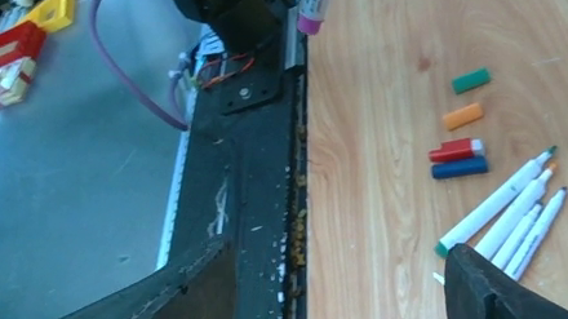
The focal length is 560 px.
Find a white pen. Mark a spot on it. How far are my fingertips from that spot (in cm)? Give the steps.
Where the fingertips would meet: at (338, 251), depth ≈ 14.9 cm
White pen: at (497, 200), depth ≈ 38.1 cm
Forward = object depth - fingertip depth = 38.1 - 14.9 = 23.2 cm
Right of the fingertips ≈ 10.0 cm
Down from the fingertips ≈ -0.7 cm
Distance = √(forward² + right² + down²) = √(23.2² + 10.0² + (-0.7)²) = 25.3 cm
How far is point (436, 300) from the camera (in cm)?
37.1
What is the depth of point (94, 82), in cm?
70.5
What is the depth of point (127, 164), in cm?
58.2
